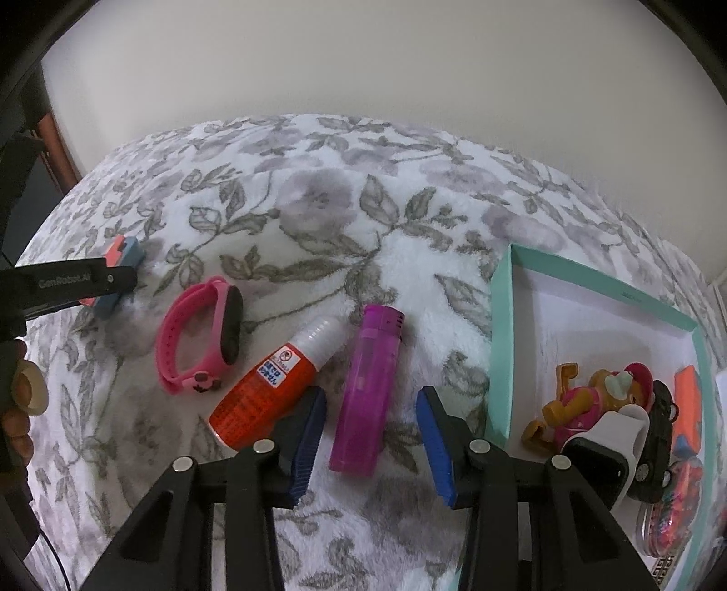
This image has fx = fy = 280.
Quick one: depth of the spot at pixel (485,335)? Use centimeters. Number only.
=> 14.0
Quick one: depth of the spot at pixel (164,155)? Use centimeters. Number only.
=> 27.7
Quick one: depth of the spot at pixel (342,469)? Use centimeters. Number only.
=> 10.4
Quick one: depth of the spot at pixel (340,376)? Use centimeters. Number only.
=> 13.0
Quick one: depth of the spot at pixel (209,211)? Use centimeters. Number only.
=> 19.3
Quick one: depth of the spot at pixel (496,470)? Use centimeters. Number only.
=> 6.4
